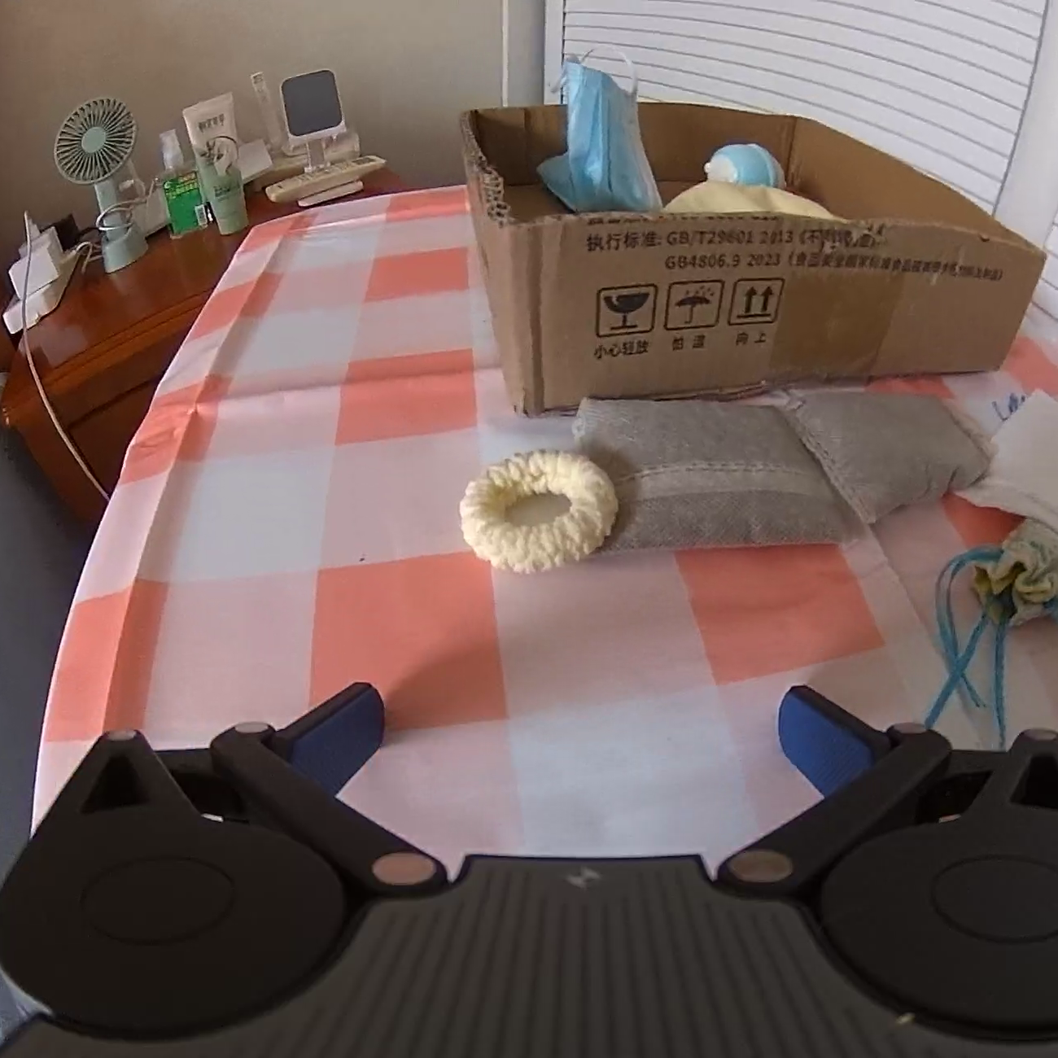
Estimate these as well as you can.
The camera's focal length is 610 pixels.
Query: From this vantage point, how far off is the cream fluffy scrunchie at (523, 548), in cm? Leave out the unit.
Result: 17.0
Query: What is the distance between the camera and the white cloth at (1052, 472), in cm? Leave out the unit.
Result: 19.5
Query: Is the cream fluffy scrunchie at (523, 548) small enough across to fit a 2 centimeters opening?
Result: no
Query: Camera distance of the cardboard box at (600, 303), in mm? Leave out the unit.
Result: 183
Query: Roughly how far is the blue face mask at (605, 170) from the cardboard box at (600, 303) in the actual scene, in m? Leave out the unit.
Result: 0.160
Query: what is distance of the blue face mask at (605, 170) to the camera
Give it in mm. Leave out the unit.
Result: 282
